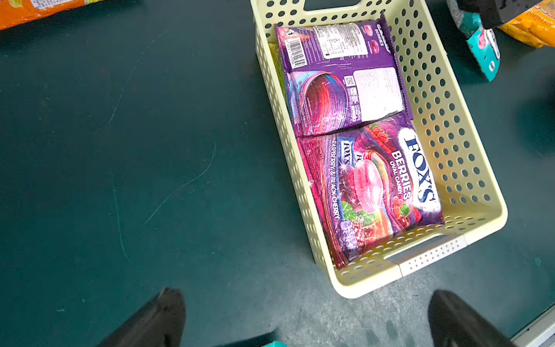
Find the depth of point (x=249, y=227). The camera is 302 mm from point (x=249, y=227).
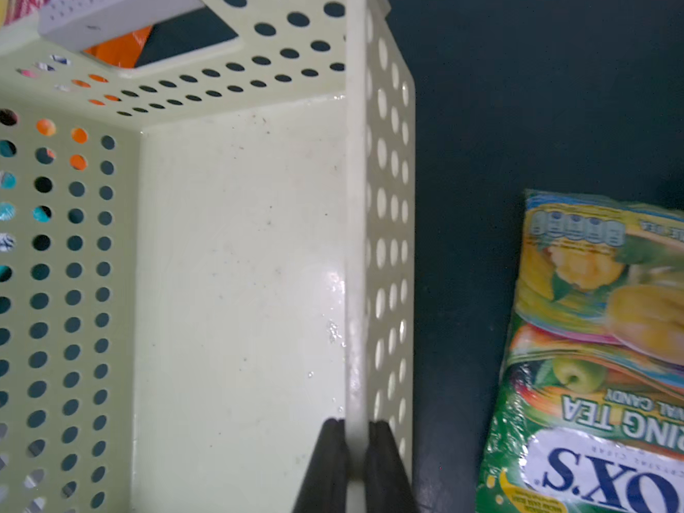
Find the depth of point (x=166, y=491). The camera is 224 mm from point (x=166, y=491).
